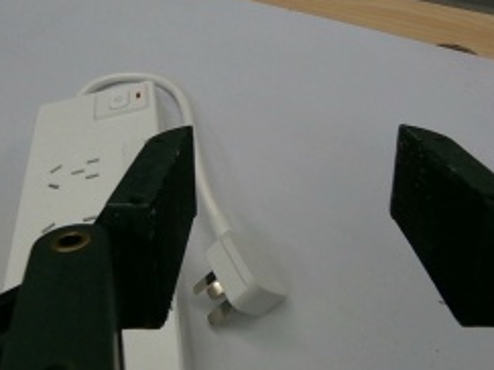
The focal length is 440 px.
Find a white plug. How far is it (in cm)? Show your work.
Pixel: (240, 281)
Opposite edges: (211, 249), (254, 313)
Span in pixels = sqrt((254 - 211)^2 + (313 - 249)^2) = 77 px
True span: about 3.5 cm
Depth = focal length * true span / span in pixels = 440 * 3.5 / 77 = 20.0 cm
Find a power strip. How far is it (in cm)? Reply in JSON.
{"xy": [94, 129], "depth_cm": 29.3}
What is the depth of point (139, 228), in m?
0.07
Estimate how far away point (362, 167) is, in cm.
27.8
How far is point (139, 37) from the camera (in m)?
0.41
